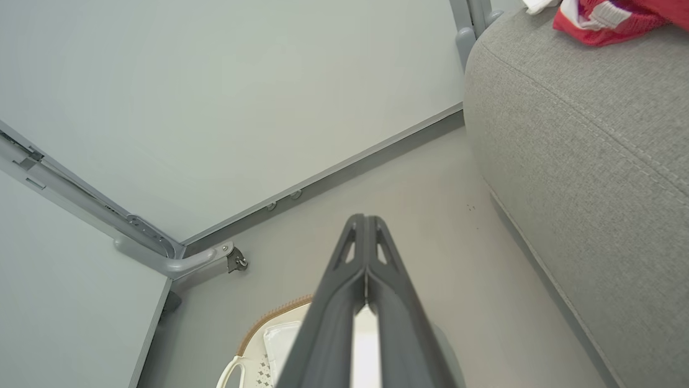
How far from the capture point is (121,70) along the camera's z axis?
2.036ft

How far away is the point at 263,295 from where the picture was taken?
0.745m

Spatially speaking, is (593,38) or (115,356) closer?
(593,38)

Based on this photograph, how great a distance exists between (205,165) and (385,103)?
0.474 m

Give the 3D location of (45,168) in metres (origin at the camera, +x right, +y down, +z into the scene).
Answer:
(-0.703, -0.059, 0.711)

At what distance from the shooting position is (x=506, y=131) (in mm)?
319

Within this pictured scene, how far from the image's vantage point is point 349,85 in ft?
2.237

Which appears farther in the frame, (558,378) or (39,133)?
(39,133)

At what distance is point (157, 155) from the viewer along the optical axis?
2.466 ft

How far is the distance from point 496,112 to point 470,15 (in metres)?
0.397

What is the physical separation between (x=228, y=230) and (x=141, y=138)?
0.399 m

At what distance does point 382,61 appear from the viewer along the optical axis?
0.653 meters

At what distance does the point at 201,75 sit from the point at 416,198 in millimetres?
533

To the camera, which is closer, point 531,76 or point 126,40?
point 531,76

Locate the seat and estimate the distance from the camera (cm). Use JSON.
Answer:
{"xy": [628, 137], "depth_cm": 19.6}

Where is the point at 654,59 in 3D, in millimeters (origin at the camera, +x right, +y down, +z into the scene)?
(220, -96, 200)

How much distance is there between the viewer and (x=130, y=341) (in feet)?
2.244

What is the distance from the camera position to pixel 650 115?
18.8cm
